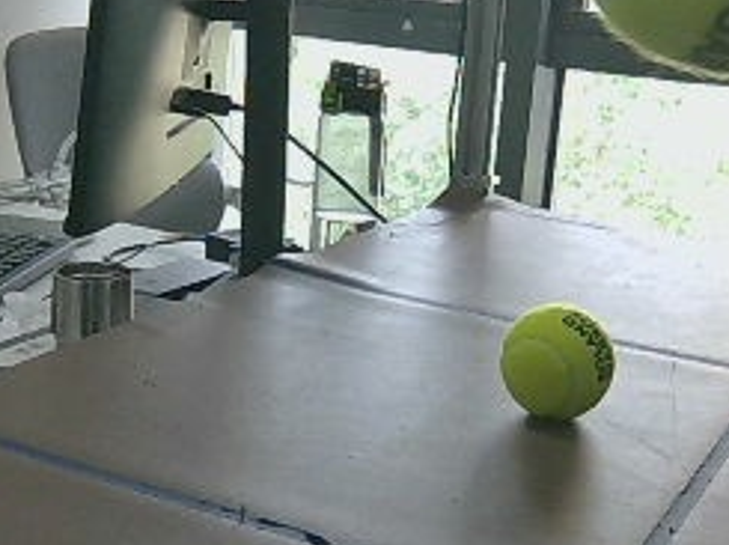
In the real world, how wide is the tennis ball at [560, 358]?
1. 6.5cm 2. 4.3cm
1
